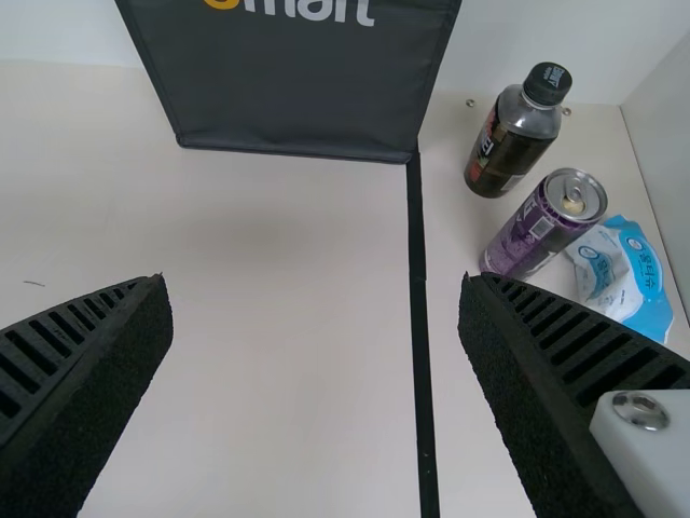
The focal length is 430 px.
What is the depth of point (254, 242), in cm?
48.1
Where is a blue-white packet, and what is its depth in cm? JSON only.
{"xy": [626, 278], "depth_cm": 41.5}
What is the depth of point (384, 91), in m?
0.451
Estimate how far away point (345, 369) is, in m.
0.428
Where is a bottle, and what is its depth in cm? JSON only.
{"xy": [516, 134], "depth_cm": 42.9}
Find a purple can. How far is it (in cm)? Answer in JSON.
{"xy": [542, 226], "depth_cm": 36.5}
